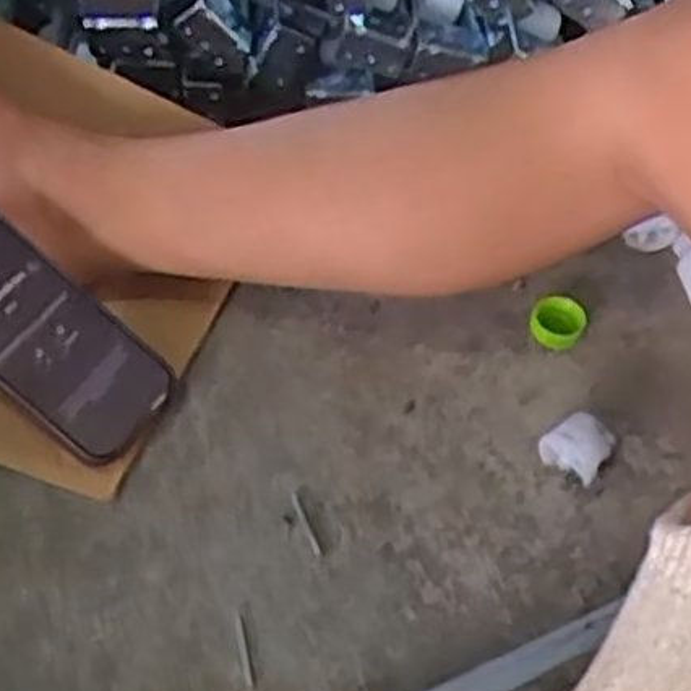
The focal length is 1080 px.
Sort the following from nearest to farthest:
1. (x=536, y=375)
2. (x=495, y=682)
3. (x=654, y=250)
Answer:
(x=495, y=682)
(x=536, y=375)
(x=654, y=250)

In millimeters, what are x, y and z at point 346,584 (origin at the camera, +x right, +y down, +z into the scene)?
(0, 118, 529)

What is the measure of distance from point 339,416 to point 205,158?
158mm

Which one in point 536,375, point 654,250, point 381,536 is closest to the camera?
point 381,536

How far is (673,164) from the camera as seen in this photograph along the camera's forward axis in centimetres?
55.0

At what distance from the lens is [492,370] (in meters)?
0.621

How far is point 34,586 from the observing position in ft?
1.702

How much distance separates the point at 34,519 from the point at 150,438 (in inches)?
2.86

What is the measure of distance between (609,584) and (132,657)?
0.764ft

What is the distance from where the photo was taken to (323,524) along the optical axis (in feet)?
1.806

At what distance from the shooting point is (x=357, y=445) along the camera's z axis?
1.916ft

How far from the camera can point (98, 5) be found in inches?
26.00

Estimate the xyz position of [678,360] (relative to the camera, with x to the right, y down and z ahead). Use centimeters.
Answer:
(19.2, 0.9, 62.7)

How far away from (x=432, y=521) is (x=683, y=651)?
0.802 ft

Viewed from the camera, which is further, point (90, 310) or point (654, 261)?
point (654, 261)

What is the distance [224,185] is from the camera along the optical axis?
575mm

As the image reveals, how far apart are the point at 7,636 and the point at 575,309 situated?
1.179 feet

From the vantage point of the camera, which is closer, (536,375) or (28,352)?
(28,352)

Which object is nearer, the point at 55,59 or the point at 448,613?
the point at 448,613

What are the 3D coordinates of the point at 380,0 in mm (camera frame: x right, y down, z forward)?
(22, -213, 684)

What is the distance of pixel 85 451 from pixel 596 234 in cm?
29.2

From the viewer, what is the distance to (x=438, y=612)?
520mm

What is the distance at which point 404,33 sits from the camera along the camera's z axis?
68.7cm
